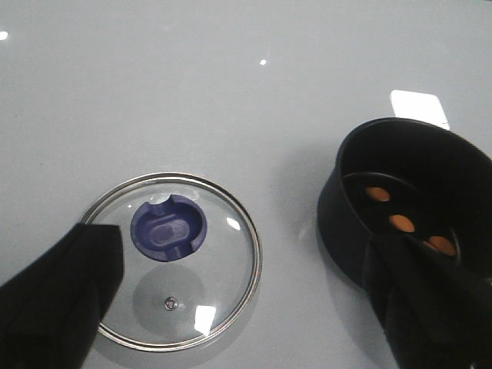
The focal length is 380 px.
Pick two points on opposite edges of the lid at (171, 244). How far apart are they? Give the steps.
True size ≈ 17.1 cm
Endpoints: (160, 173), (189, 347)
Apparent size = √((189 - 160)² + (347 - 173)²) = 176 px
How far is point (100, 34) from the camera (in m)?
0.523
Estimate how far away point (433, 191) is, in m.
0.410
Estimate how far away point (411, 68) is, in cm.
58.6
